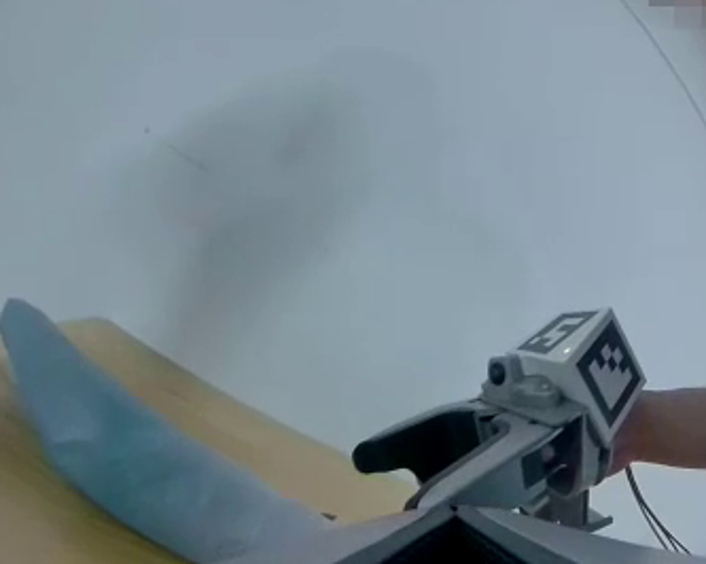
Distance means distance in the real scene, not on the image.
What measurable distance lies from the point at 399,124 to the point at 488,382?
0.45 meters

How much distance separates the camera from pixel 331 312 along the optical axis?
0.48 meters

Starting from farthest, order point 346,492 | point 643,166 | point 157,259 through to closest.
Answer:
point 643,166 → point 157,259 → point 346,492

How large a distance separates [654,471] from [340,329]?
43.54 inches

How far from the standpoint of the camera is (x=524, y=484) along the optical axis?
0.434ft

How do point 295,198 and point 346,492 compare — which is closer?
point 346,492

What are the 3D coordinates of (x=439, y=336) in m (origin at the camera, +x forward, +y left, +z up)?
(0.507, -0.140, -0.088)

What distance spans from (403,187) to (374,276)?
151 millimetres

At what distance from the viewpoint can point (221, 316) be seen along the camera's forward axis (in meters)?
0.46

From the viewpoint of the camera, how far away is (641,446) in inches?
6.36

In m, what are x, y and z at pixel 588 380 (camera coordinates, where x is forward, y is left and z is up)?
(0.146, -0.135, -0.055)

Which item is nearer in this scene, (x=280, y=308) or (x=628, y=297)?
(x=280, y=308)

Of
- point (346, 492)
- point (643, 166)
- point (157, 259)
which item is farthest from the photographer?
point (643, 166)

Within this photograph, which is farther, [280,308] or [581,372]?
[280,308]

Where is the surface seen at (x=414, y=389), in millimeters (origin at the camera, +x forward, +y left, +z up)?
(496, -96, -174)

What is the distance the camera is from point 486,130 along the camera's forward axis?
54.2 cm

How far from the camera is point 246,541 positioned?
0.15 metres

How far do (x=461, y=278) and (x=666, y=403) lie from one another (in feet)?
1.24

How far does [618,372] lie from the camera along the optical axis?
0.15 m

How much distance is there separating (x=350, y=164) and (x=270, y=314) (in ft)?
0.83

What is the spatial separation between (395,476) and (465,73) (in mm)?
736

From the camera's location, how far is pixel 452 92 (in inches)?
21.06

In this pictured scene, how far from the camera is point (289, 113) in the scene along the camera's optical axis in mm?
488
